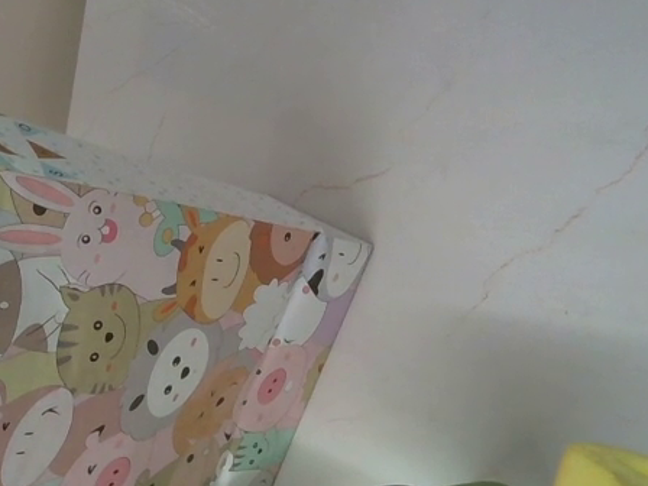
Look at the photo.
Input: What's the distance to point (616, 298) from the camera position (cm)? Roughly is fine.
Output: 30 centimetres.
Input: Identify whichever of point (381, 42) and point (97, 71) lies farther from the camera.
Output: Point (97, 71) is the farther one.
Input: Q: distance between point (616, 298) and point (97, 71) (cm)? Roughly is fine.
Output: 59 centimetres
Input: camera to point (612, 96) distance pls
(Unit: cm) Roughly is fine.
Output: I'd say 31 centimetres.
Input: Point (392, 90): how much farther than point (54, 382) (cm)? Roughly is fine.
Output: Point (392, 90) sits 17 centimetres further back.
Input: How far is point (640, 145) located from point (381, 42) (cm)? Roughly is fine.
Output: Estimated: 18 centimetres.
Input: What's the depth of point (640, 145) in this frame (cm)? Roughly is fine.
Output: I'd say 30 centimetres.
